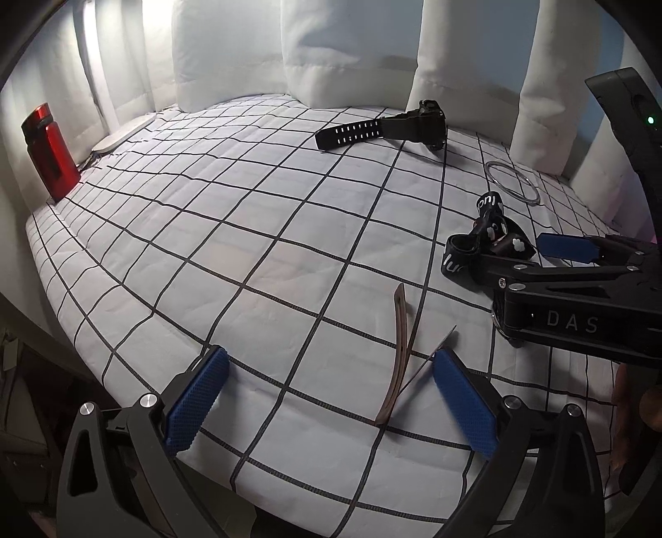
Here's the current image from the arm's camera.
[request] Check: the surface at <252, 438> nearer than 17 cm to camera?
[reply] yes
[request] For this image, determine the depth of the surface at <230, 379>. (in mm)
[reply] 106 mm
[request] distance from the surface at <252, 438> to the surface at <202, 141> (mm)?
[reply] 309 mm
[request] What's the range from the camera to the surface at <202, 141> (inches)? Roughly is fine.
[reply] 10 in
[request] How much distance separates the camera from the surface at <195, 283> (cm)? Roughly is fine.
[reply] 14 cm
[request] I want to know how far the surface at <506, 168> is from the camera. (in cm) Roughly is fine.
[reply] 23 cm
